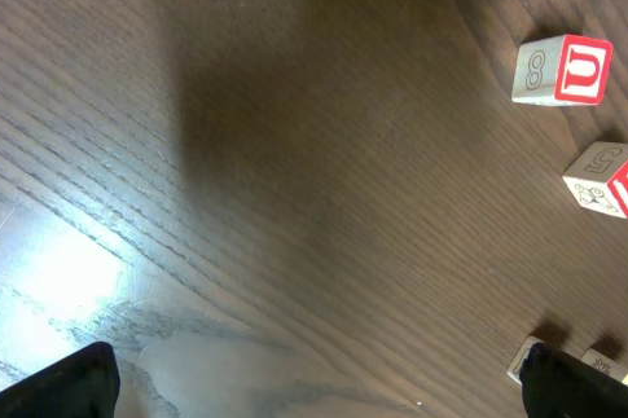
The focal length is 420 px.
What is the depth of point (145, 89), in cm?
18.1
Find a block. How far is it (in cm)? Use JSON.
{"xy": [562, 69], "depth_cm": 20.0}
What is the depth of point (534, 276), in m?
0.263
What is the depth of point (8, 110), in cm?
17.0
